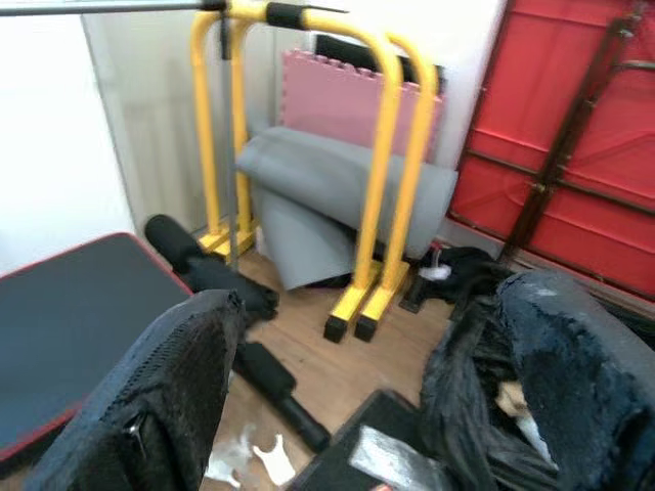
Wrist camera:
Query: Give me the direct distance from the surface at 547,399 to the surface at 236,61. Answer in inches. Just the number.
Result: 43.1
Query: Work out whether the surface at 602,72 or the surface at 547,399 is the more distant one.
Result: surface at 602,72
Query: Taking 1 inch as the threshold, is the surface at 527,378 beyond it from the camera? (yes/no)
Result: Yes
